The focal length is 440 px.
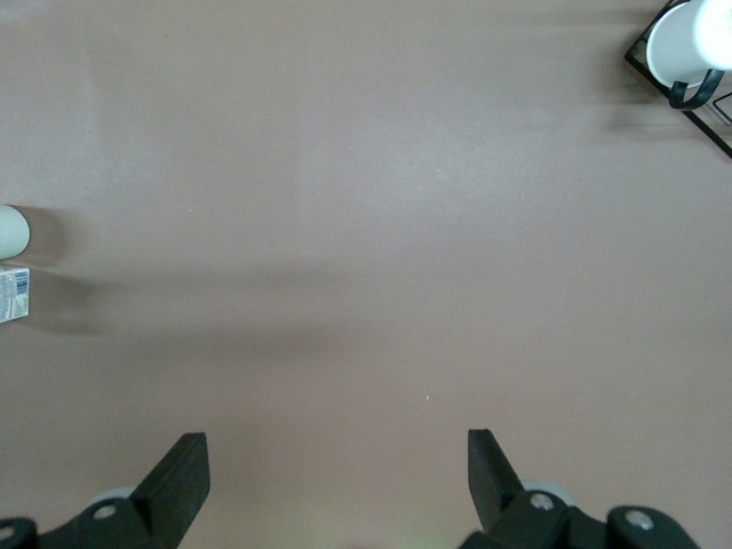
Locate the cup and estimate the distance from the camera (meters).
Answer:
[13, 232], 0.604 meters

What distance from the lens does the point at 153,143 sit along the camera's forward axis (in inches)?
24.16

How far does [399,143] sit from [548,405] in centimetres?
44.4

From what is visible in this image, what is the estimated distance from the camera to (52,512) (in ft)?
2.272

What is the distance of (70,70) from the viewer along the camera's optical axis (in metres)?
0.601

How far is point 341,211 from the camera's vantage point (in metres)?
0.625

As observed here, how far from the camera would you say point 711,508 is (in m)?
0.684

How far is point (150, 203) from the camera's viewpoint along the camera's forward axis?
625 mm

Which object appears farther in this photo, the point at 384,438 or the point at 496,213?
the point at 384,438

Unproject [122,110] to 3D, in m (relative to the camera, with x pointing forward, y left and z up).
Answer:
(0.608, 0.341, 0.230)

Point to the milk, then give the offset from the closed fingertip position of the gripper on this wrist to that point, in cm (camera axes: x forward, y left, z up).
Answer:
(14, 293), offset (45.8, 49.2, 3.6)

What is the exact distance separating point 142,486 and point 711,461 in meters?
0.841

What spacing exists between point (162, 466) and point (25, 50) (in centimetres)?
72.1

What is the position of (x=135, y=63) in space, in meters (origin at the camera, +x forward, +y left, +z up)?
(0.599, 0.319, 0.291)

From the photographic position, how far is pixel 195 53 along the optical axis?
0.596 m

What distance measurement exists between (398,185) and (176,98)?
328 mm

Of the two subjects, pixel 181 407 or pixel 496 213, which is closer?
pixel 496 213

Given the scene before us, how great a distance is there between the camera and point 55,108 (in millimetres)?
608

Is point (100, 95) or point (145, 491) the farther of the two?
point (100, 95)
